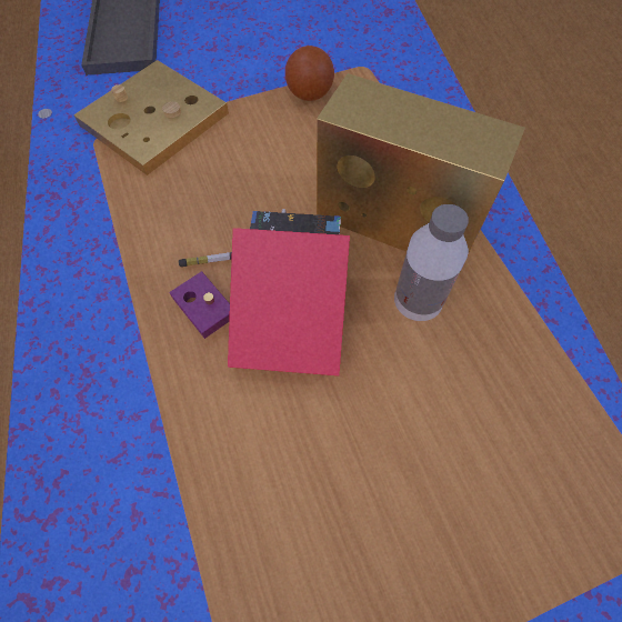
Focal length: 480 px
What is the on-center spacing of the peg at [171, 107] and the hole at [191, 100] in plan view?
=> ~32 millimetres
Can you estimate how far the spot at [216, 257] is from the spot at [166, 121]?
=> ~222 millimetres
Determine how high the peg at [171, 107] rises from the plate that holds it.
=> ~7 millimetres
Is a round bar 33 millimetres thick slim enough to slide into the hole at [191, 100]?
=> no
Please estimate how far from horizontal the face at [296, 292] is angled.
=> ~37°
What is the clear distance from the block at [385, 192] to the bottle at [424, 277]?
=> ~26 millimetres
